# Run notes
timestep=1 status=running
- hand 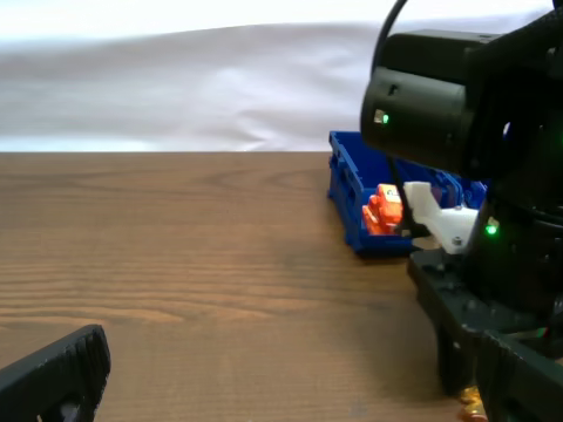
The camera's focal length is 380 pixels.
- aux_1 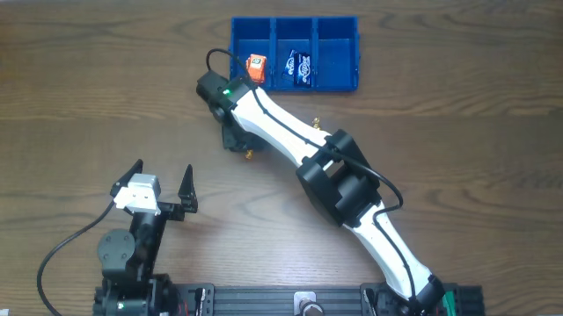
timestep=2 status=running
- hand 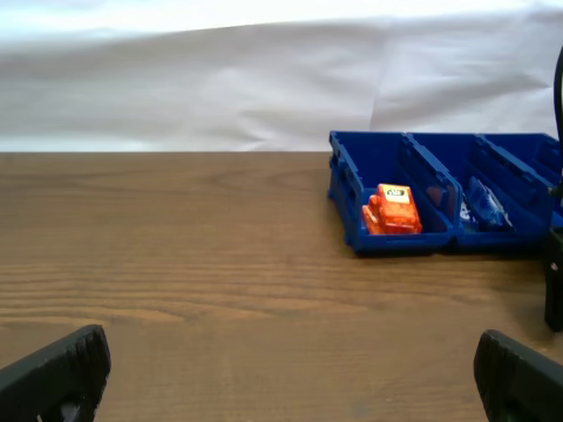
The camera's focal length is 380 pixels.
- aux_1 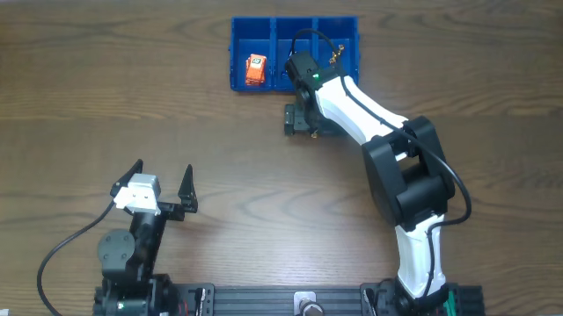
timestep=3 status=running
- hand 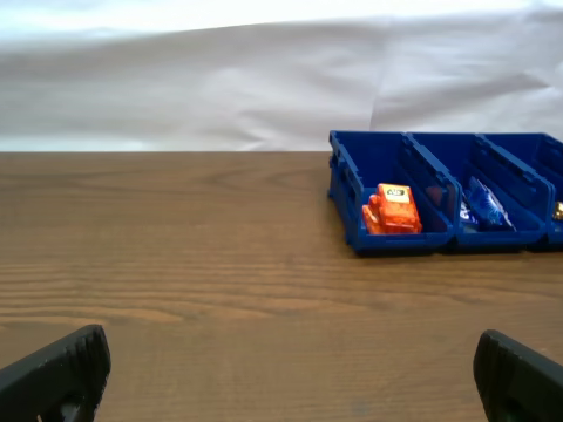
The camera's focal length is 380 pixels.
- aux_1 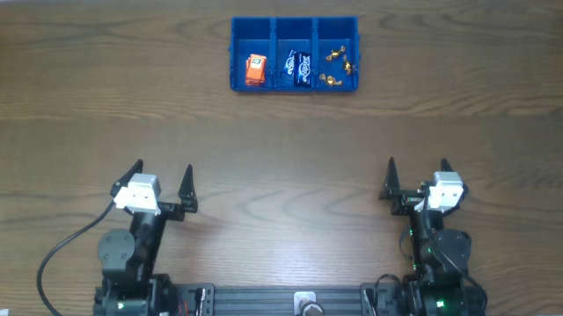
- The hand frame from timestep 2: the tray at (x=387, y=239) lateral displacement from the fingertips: 8.6 centimeters right.
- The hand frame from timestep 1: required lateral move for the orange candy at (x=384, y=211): Right.
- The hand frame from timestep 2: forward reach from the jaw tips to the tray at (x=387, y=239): 26.2 centimeters.
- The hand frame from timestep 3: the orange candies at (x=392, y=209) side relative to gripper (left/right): Right.
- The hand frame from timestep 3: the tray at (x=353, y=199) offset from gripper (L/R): 5.4 centimeters right.
